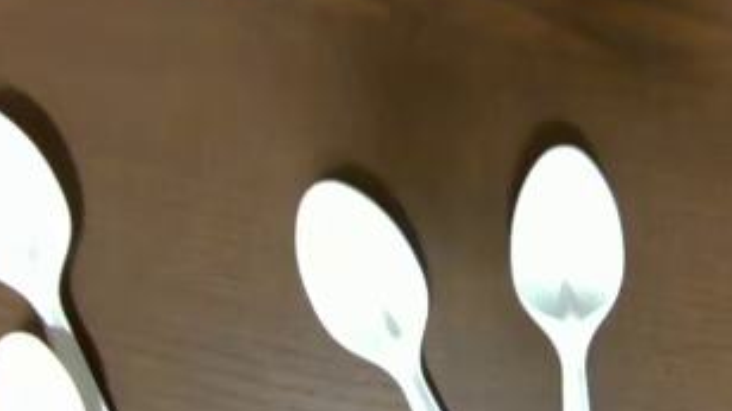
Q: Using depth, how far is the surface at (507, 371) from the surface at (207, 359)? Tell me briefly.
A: About 10.2 cm, straight-line.
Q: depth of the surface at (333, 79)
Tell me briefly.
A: The camera is 27.3 cm from the surface at (333, 79).
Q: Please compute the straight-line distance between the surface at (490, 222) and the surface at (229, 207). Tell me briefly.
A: About 8.9 cm, straight-line.
